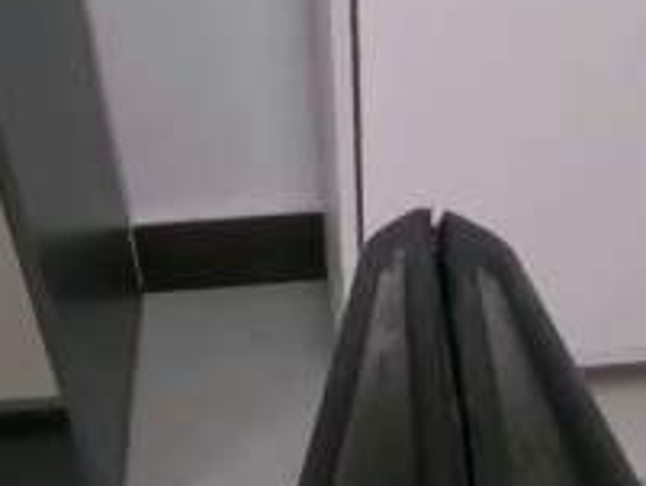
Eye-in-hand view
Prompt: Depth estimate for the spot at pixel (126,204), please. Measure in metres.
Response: The depth is 0.732 metres.

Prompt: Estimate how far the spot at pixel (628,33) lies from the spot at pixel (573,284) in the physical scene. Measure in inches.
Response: That's roughly 5.3 inches.

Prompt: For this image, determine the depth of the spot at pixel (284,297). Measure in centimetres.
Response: It's about 74.8 centimetres away.

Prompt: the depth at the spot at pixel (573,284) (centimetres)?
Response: About 52.0 centimetres from the camera.

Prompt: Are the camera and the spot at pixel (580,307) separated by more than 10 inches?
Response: Yep

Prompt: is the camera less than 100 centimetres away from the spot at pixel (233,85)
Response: Yep

